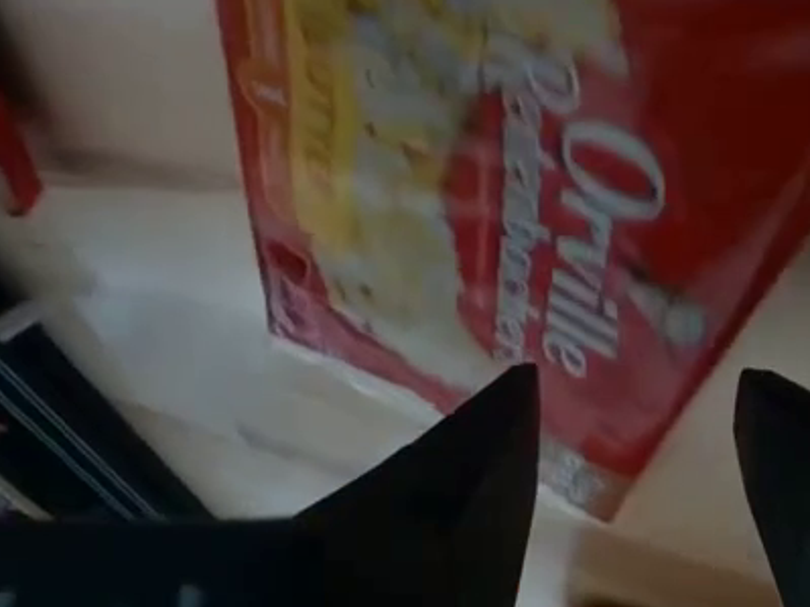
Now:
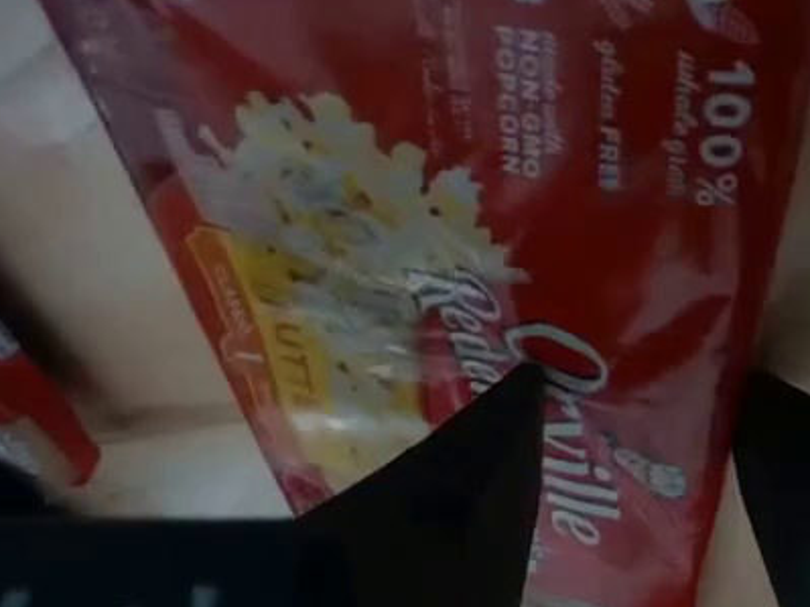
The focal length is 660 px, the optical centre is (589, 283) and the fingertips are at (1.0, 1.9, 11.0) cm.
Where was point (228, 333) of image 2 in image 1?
[251, 59]
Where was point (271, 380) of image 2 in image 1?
[285, 126]
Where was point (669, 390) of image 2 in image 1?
[727, 228]
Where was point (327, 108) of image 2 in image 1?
out of view
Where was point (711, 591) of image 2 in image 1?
[674, 443]
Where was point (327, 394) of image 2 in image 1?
[345, 156]
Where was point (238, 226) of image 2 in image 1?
out of view
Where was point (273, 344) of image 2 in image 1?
[300, 83]
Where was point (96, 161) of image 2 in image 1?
out of view
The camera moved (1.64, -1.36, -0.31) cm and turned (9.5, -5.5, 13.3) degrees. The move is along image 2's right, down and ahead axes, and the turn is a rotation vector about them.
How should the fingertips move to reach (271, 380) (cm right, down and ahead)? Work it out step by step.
Match in image 1: (285, 126)
Lens distortion: small
With the camera's turn undone = (285, 126) rotated by (-9.5, 5.5, -13.3) degrees = (349, 304)
Parallax in x = 349 - 271 = 78 px
Pixels from centre = 349 - 589 = -240 px
Depth = (focal length * move right - pixels from centre * move ahead) / parallax = (660 * 1.64 - (-240) * (-0.31)) / 78 = (1082.4 - 74.4) / 78 = 1008 / 78 = 12.9 cm
Right of the camera = (x - centre x) * depth / focal length = (271 - 589) * 12.9 / 660 = -6.2 cm
Down from the camera = (y - centre y) * depth / focal length = (380 - 283) * 12.9 / 660 = 1.9 cm
From the fingertips = (right, down, depth) - fingertips = (-6.2, 1.9, 12.9) - (1.0, 1.9, 11.0) = (-7.2, 0.0, 1.9) cm
Between the fingers? no
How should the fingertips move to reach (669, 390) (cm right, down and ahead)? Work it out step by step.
Match in image 1: (727, 228)
Lens distortion: small
With the camera's turn undone = (727, 228) rotated by (-9.5, 5.5, -13.3) degrees = (789, 298)
Parallax in x = 789 - 669 = 120 px
Pixels from centre = 789 - 589 = 200 px
Depth = (focal length * move right - pixels from centre * move ahead) / parallax = (660 * 1.64 - 200 * (-0.31)) / 120 = (1082.4 - (-62)) / 120 = 1144.4 / 120 = 9.5 cm
Right of the camera = (x - centre x) * depth / focal length = (669 - 589) * 9.5 / 660 = 1.2 cm
Down from the camera = (y - centre y) * depth / focal length = (390 - 283) * 9.5 / 660 = 1.5 cm
From the fingertips = (right, down, depth) - fingertips = (1.2, 1.5, 9.5) - (1.0, 1.9, 11.0) = (0.2, -0.4, -1.5) cm
Between the fingers? yes
